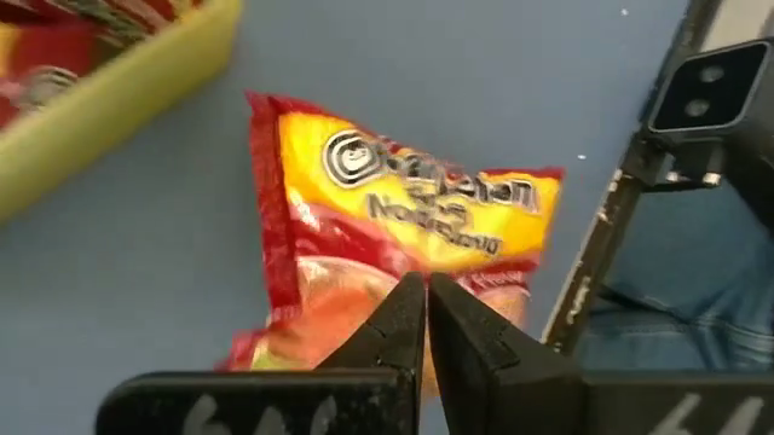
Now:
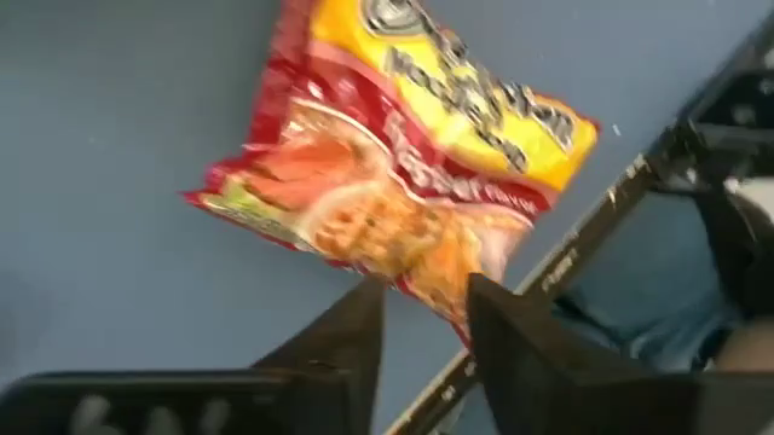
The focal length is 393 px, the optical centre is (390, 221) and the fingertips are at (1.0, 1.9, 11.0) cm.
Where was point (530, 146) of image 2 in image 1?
[500, 227]
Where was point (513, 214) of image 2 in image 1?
[505, 290]
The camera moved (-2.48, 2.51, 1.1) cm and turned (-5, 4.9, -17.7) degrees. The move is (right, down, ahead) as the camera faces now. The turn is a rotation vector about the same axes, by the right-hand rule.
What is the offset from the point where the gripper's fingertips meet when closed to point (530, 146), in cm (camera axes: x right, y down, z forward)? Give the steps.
Match in image 1: (500, 227)
Lens distortion: small
Corrected for the turn = (500, 227) rotated by (5, -4.9, 17.7) degrees = (463, 221)
Disparity in y = 221 - 146 = 75 px
Pixels from centre = 221 - 221 = 0 px
Depth = (focal length * move down - pixels from centre * move ahead) / disparity = (393 * 2.51 - 0 * 1.1) / 75 = (986.43 - 0) / 75 = 986.43 / 75 = 13.2 cm
Right of the camera = (x - centre x) * depth / focal length = (530 - 390) * 13.2 / 393 = 4.7 cm
Down from the camera = (y - centre y) * depth / focal length = (146 - 221) * 13.2 / 393 = -2.5 cm
From the fingertips = (right, down, depth) - fingertips = (4.7, -2.5, 13.2) - (1.0, 1.9, 11.0) = (3.7, -4.4, 2.2) cm
Is that point where the fingertips would close? no
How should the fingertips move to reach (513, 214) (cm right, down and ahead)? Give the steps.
Match in image 1: (505, 290)
Lens distortion: small
Corrected for the turn = (505, 290) rotated by (5, -4.9, 17.7) degrees = (448, 280)
Disparity in y = 280 - 214 = 66 px
Pixels from centre = 280 - 221 = 59 px
Depth = (focal length * move down - pixels from centre * move ahead) / disparity = (393 * 2.51 - 59 * 1.1) / 66 = (986.43 - 64.9) / 66 = 921.53 / 66 = 14.0 cm
Right of the camera = (x - centre x) * depth / focal length = (513 - 390) * 14.0 / 393 = 4.4 cm
Down from the camera = (y - centre y) * depth / focal length = (214 - 221) * 14.0 / 393 = -0.2 cm
From the fingertips = (right, down, depth) - fingertips = (4.4, -0.2, 14.0) - (1.0, 1.9, 11.0) = (3.4, -2.1, 3.0) cm
Is that point where the fingertips would close? no
